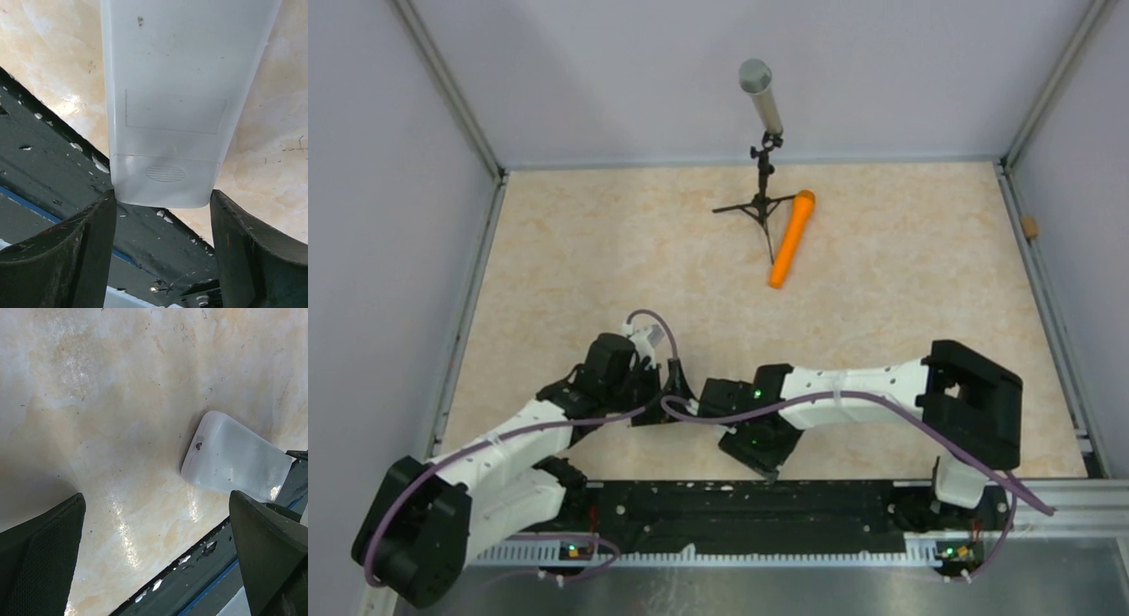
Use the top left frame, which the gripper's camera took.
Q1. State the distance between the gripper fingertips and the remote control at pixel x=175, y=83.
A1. Roughly 7 cm

